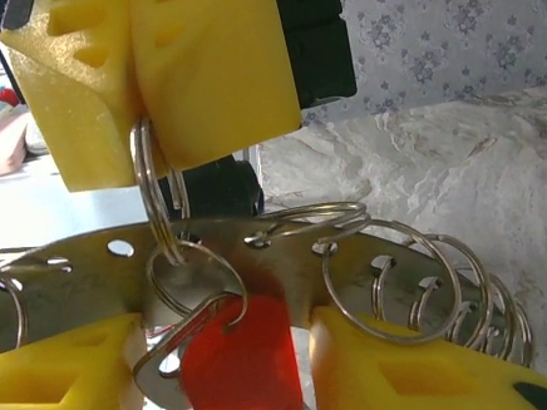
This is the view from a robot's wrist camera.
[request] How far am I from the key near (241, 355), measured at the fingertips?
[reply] 0.6 cm
